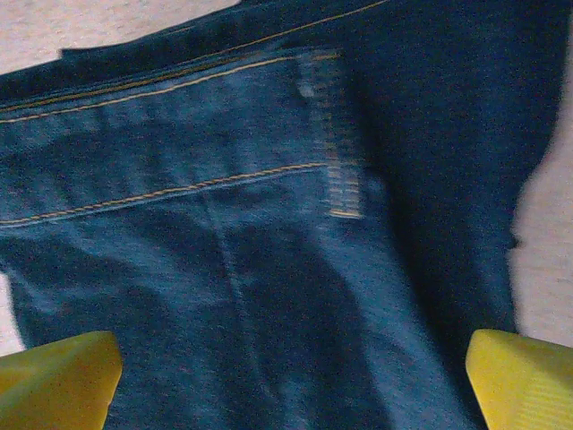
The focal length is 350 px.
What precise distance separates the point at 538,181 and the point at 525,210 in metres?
0.019

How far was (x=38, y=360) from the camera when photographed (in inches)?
2.91

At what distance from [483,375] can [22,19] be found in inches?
15.47

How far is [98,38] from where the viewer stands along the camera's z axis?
0.273 m

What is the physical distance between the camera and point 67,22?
0.914ft

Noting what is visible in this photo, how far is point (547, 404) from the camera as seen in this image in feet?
0.216

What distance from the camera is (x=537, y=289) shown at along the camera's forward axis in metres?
0.215

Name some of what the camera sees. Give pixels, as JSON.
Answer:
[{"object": "top denim skirt", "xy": [224, 269]}]

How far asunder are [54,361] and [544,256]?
9.84 inches

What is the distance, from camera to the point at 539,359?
0.234ft

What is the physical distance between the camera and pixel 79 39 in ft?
0.910

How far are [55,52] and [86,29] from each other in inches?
1.32

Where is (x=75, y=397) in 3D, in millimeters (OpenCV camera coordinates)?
(-47, 39, 77)

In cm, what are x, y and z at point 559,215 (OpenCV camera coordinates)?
(16.4, -0.2, 21.0)

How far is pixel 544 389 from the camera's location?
6.6 cm
